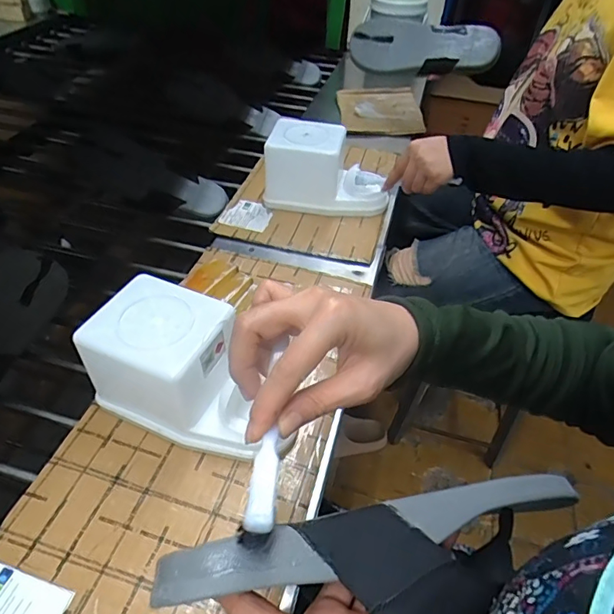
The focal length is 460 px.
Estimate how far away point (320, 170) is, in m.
0.661
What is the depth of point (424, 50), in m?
0.792
